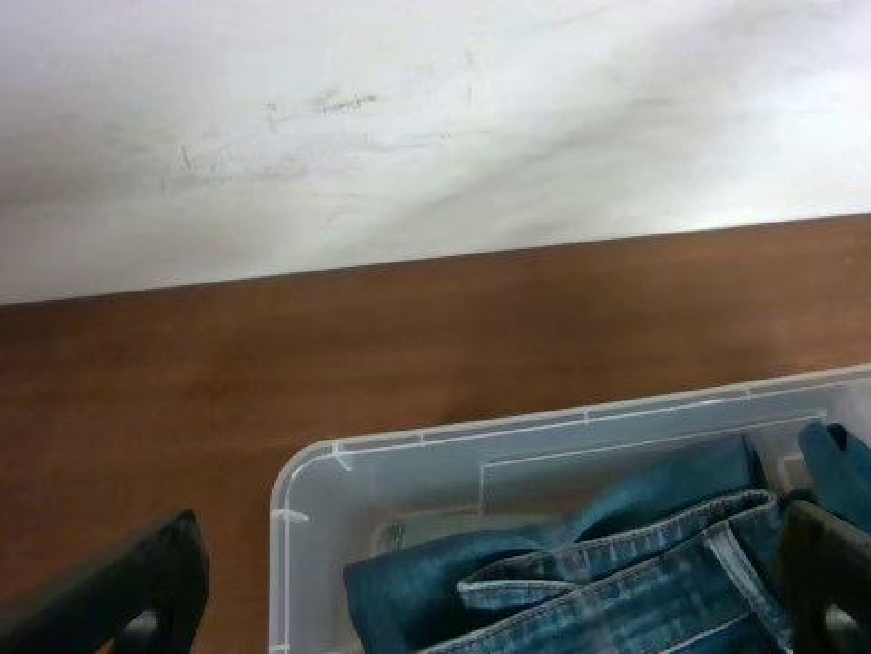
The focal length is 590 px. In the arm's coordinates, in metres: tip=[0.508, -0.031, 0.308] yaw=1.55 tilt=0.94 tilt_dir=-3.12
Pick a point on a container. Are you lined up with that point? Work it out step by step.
Container: pixel (523, 464)
Spot straight below the gripper: (516, 604)
Offset right in the picture ~ 0.005 m
Offset up in the picture ~ 0.068 m
Picture right, in the arm's axes = (cos(yaw), sin(yaw)) = (cos(1.55), sin(1.55)) = (0.021, 1.000)
Picture up, in the arm's axes = (-sin(yaw), cos(yaw)) = (-1.000, 0.021)
Move = offset right * picture right + offset up * picture up = 0.005 * (0.021, 1.000) + 0.068 * (-1.000, 0.021) = (-0.068, 0.006) m
Goal = tip + move = (0.508, -0.031) + (-0.068, 0.006) = (0.440, -0.025) m
Distance to move = sqrt((-0.068)**2 + 0.006**2) = 0.068 m
Lined up (within 0.02 m)? 0.068 >= 0.02, so no
